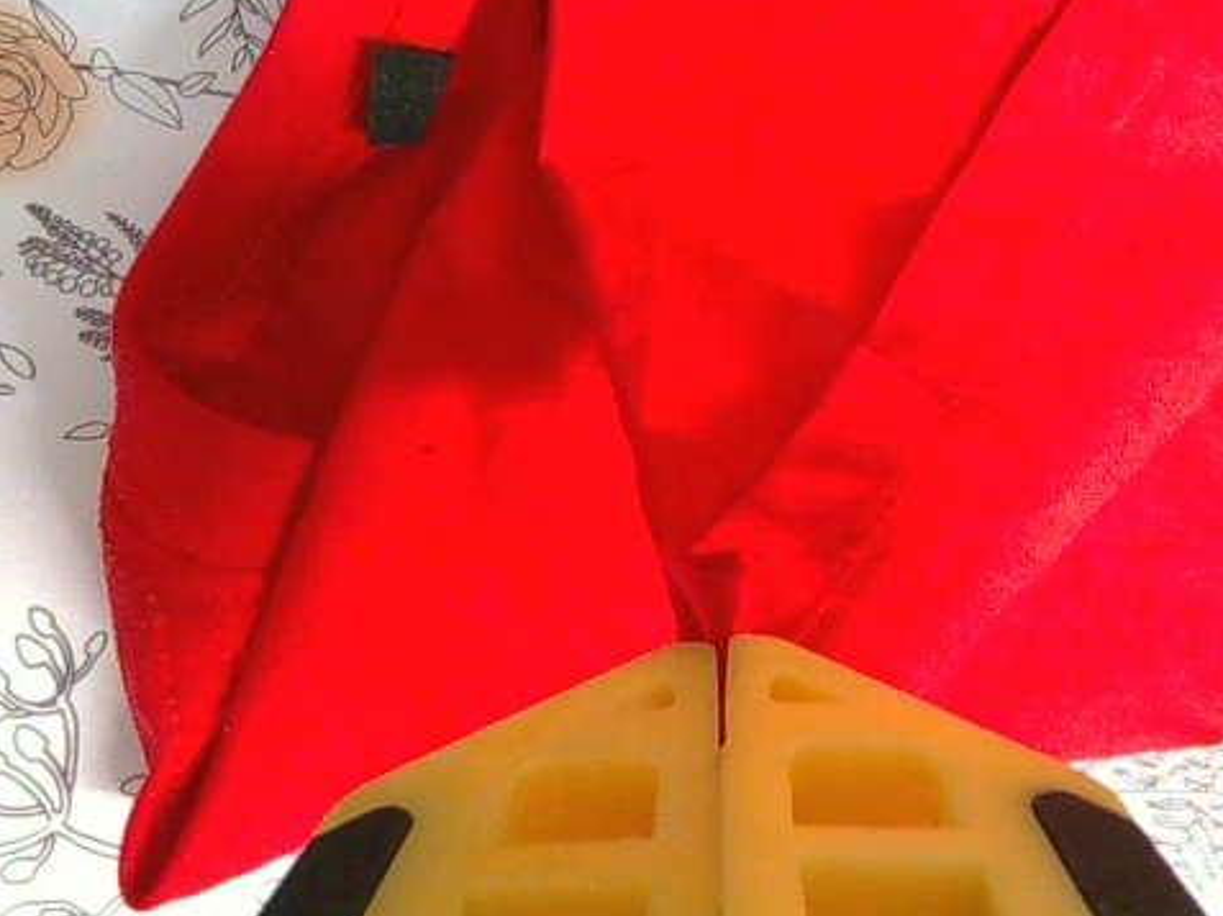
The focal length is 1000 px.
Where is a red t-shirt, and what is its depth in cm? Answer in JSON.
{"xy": [898, 168], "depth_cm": 21.4}
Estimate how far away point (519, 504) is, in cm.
17.3
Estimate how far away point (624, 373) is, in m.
0.17
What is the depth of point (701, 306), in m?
0.18
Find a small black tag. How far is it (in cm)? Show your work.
Position in the image: (408, 91)
Edges: (401, 145), (410, 48)
Apparent span = sqrt((410 - 401)^2 + (145 - 48)^2) = 97 px
Actual span ≈ 1.7 cm
Depth = focal length * actual span / apparent span = 1000 * 1.7 / 97 = 17.5 cm
